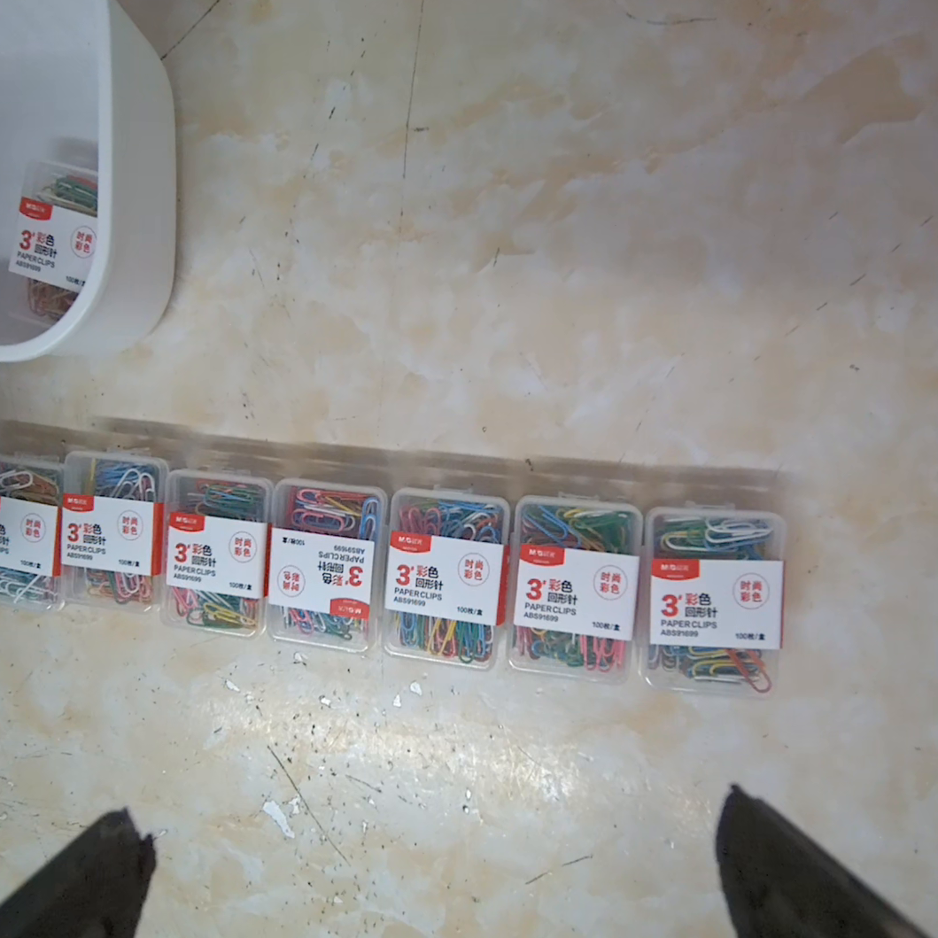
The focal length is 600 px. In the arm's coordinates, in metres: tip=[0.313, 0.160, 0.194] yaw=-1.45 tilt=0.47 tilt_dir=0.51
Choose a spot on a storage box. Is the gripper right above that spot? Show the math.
Storage box: pixel (143, 172)
Spot straight below the gripper: (506, 619)
Offset right in the image ≈ -0.152 m
Offset up in the image ≈ 0.174 m
Image right, in the arm's axes = (cos(yaw), sin(yaw)) = (cos(-1.45), sin(-1.45)) = (0.121, -0.993)
Image up, in the arm's axes = (-sin(yaw), cos(yaw)) = (0.993, 0.121)
Move = offset right * image right + offset up * image up = -0.152 * (0.121, -0.993) + 0.174 * (0.993, 0.121) = (0.154, 0.172) m
Target = tip + move = (0.313, 0.160) + (0.154, 0.172) = (0.467, 0.332) m
Distance to move = sqrt(0.154^2 + 0.172^2) = 0.231 m
Lined up (within 0.02 m)? 0.231 >= 0.02, so no
